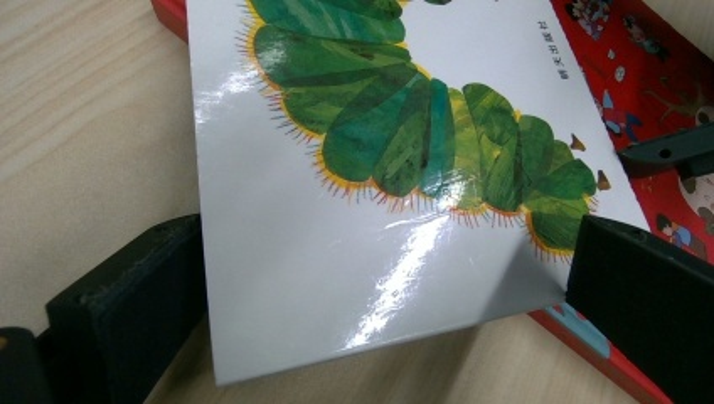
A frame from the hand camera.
how far apart the point at <312, 212> and the white book near <337, 253>
Use a full sentence. The direct distance between the point at <312, 212> and the white book near <337, 253> works out to 1.1 centimetres.
What distance separates the point at <241, 258> from the camera? Use a full sentence. From the viewpoint of this photo, the point at <241, 258> is 7.6 centimetres away.
The white book near <337, 253> is how far from the camera? Use a full sentence. The white book near <337, 253> appears at a camera distance of 8.3 centimetres.
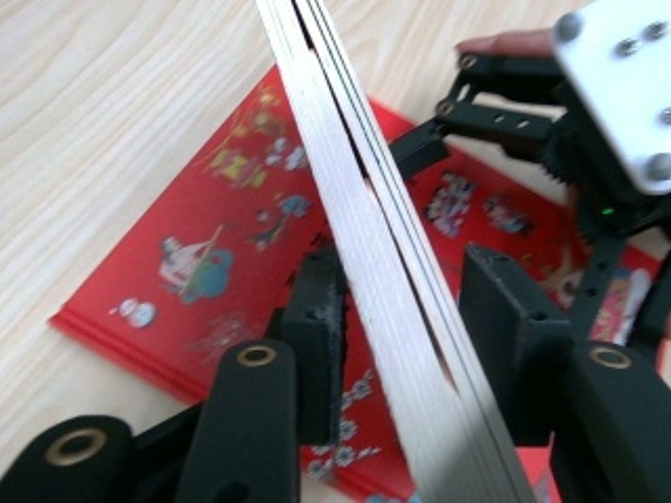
how far apart the point at <160, 447> and the red book near <193, 260>
Use a full sentence. The direct distance between the point at <160, 447> and the red book near <193, 260> works out to 14.1 centimetres.
What distance separates the point at <661, 279> from the camera? Use a full sentence. From the viewpoint of this photo, the point at <661, 279> is 14.5 centimetres away.
The point at <657, 55> is how far from the camera? Use a full sentence. The point at <657, 55> appears at a camera distance of 10.5 centimetres.
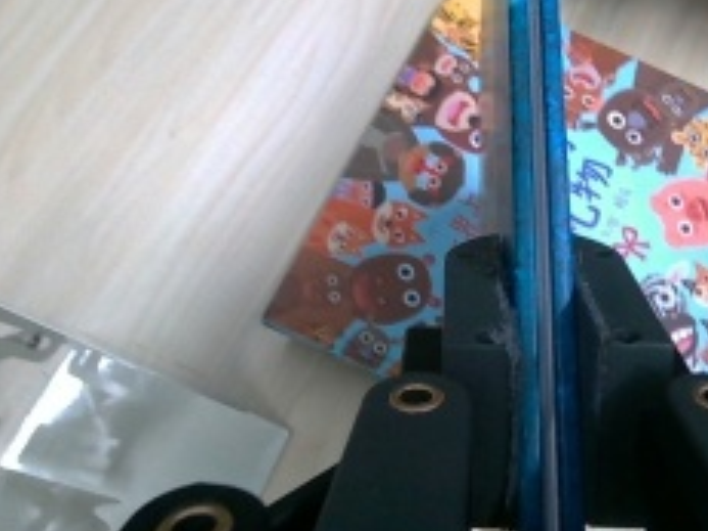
how far apart the blue picture book near <531, 108> and the point at <47, 440>
Use a full sentence. The direct distance between the blue picture book near <531, 108> and the point at <47, 440> works out to 38.1 centimetres.
What distance separates the point at <396, 446> from the camera? Use a full sentence. From the viewpoint of this photo, the point at <396, 446> is 6.4 centimetres away.
The point at <678, 394> is how far from the camera? Use a full sentence. The point at <678, 394> appears at a camera distance of 6.6 centimetres.
